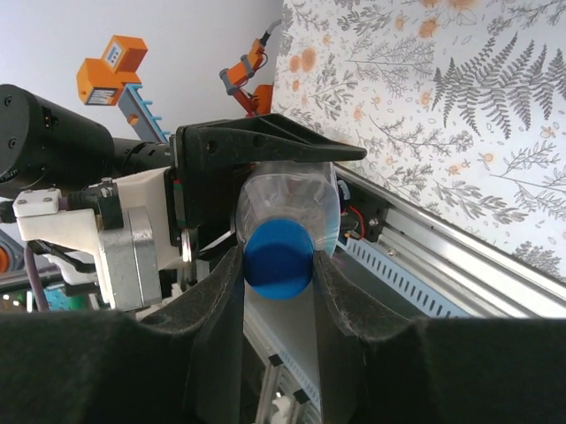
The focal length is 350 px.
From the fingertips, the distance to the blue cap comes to 0.4 inches.
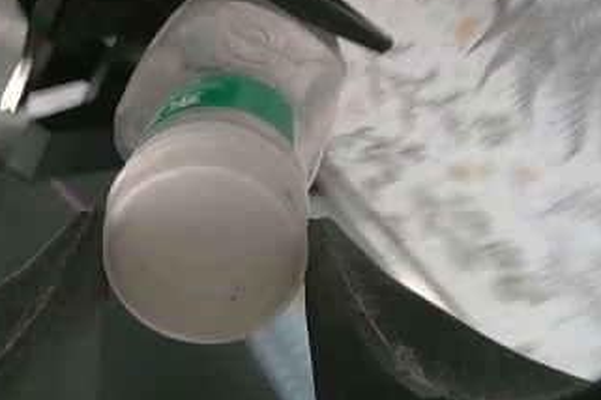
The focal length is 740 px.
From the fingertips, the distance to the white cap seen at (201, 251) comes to 0.5 inches.
